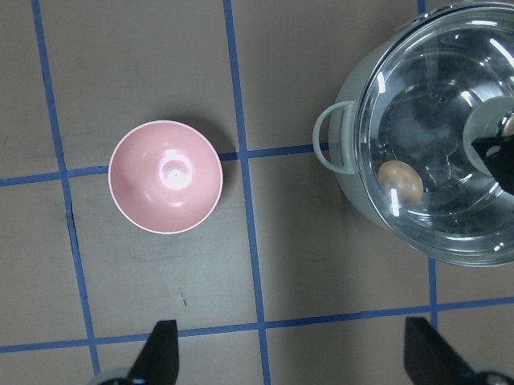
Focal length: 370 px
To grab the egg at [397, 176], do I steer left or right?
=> Right
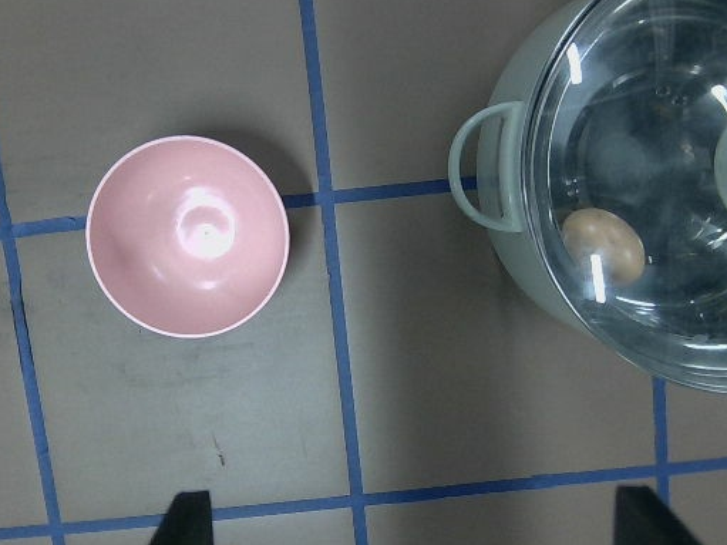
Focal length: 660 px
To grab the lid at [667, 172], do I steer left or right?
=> Right
